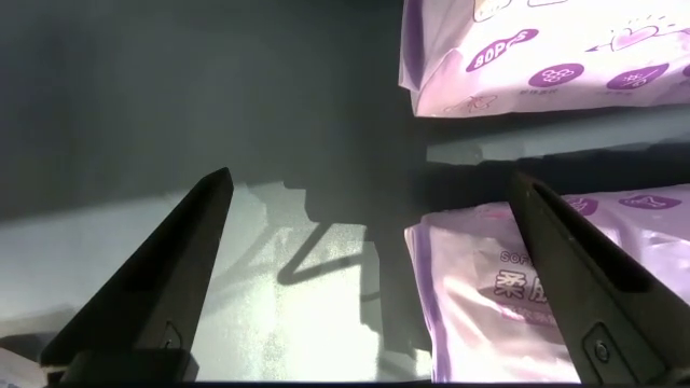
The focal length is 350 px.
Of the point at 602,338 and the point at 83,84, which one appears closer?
the point at 602,338

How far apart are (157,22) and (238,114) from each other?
0.08 m

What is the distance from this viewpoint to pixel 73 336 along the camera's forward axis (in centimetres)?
6.8

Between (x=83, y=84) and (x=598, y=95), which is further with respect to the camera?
(x=83, y=84)

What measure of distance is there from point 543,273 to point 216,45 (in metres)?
0.21

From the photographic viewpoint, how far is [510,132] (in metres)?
0.20

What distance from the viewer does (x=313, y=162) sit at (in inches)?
8.29

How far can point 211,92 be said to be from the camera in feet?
0.71

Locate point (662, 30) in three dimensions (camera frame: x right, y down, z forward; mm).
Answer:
(101, -54, 113)

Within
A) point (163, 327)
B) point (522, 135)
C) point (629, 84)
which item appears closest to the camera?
point (163, 327)

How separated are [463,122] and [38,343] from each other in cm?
30.1

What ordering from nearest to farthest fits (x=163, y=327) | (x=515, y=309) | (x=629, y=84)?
(x=163, y=327)
(x=515, y=309)
(x=629, y=84)

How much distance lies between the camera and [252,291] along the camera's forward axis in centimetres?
21.6

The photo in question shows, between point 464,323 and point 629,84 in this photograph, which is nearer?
point 464,323

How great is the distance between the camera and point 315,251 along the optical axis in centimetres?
21.2

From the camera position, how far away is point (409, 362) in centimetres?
20.8

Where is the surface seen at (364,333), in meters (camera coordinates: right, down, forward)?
(0.012, 0.079, 0.210)

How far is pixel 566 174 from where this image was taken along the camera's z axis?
0.20 metres

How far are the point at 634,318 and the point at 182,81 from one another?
23.5 cm

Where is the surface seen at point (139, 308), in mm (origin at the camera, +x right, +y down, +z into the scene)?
(-43, 23, 74)

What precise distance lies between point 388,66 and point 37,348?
285mm

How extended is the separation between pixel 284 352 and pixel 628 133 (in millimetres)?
232

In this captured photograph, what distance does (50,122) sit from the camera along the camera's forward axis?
22.8 cm
